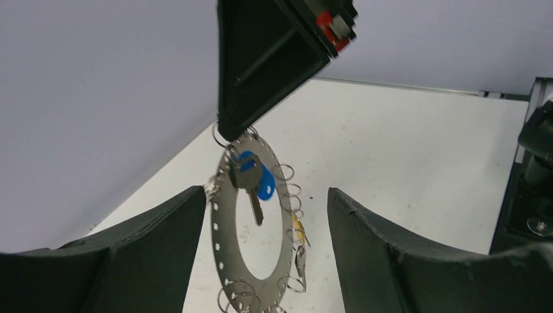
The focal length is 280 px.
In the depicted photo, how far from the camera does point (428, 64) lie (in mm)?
703

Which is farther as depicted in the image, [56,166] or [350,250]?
[56,166]

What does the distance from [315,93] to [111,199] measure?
61.5cm

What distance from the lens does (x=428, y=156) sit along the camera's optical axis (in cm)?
53.8

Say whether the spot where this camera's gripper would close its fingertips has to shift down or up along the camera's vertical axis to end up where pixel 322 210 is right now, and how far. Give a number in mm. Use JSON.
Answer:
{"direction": "down", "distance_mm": 76}

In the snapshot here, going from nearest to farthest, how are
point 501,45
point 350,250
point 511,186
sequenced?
point 350,250 → point 511,186 → point 501,45

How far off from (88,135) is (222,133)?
600 mm

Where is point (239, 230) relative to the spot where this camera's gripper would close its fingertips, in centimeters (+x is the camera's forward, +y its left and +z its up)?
(38.7, 6.3, -11.7)

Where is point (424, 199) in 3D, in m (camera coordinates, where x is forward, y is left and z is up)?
(0.476, -0.254, -0.066)

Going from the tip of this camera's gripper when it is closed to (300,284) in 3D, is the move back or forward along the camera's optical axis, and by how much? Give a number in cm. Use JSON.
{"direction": "forward", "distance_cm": 28.0}

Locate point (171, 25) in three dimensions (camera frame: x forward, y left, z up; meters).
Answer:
(0.709, 0.261, 0.342)

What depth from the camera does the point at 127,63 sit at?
65.4 cm

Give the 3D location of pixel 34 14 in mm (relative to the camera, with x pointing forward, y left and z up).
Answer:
(508, 437, 264)

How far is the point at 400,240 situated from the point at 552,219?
0.476 m

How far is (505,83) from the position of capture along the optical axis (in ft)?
2.065

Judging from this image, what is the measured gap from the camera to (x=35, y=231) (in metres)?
0.606

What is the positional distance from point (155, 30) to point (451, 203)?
733 millimetres

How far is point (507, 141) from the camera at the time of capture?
1.689ft

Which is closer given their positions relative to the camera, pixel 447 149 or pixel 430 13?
pixel 447 149

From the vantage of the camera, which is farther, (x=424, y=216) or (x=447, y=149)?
(x=447, y=149)

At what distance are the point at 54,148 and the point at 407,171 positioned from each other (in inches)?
28.32

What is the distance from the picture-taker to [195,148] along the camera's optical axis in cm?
77.8

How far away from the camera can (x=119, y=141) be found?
0.691 m

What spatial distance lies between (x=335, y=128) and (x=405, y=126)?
0.499ft

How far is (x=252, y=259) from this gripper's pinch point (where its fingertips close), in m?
0.371

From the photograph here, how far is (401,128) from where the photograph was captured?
0.612 meters

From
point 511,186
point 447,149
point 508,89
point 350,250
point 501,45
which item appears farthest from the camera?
point 508,89
